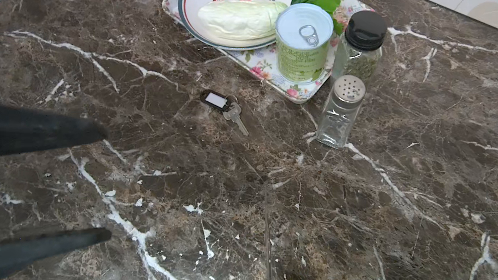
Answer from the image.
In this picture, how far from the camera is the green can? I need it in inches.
The camera is 12.7 inches from the green can.
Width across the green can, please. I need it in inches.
Best guess: 2.6 inches.
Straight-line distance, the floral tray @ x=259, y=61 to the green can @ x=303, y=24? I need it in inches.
Looks like 3.5 inches.
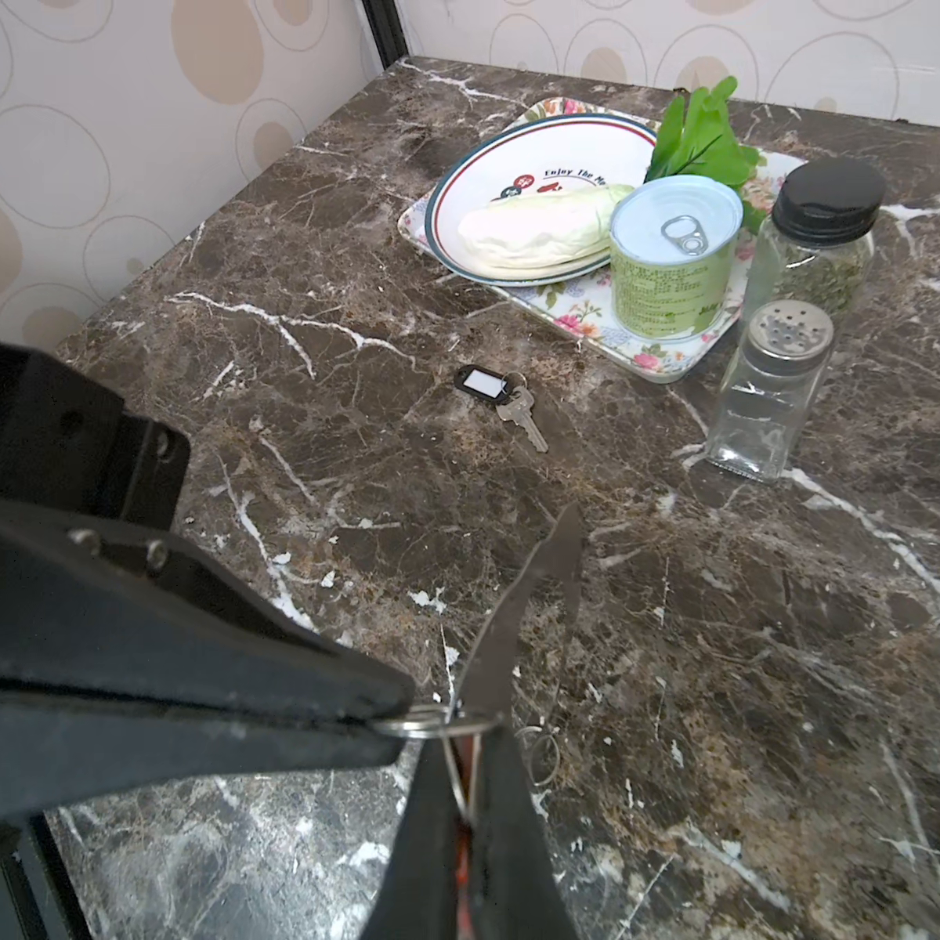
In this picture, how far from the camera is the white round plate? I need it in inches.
The camera is 18.2 inches from the white round plate.
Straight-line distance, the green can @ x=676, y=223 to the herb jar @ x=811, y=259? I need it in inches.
Looks like 3.4 inches.
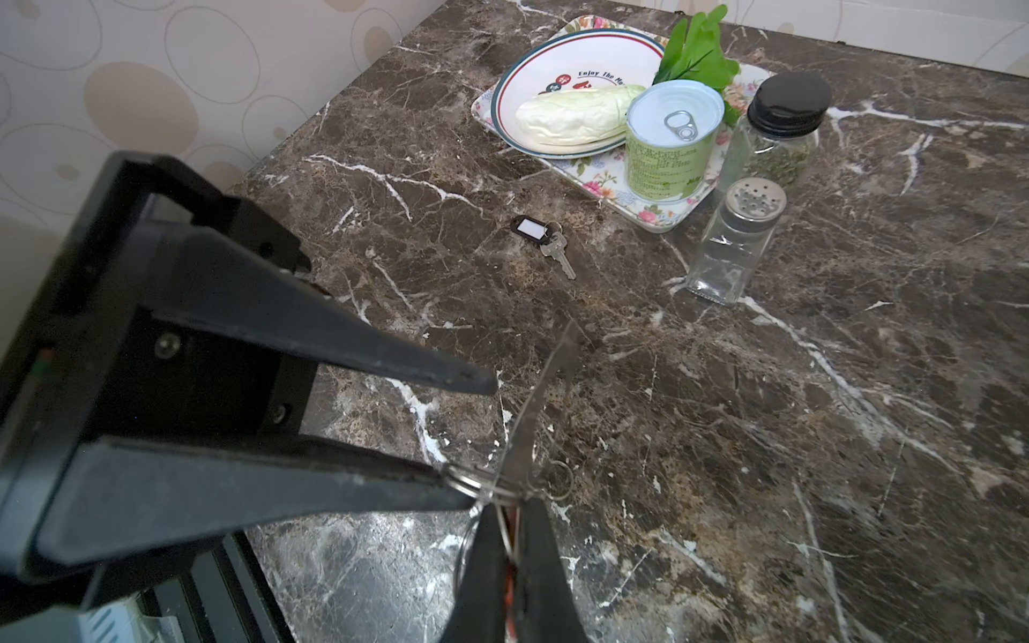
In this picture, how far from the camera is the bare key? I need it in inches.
The camera is 13.6 inches from the bare key.
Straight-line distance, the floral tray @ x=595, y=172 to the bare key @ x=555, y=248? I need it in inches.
Looks like 3.7 inches.
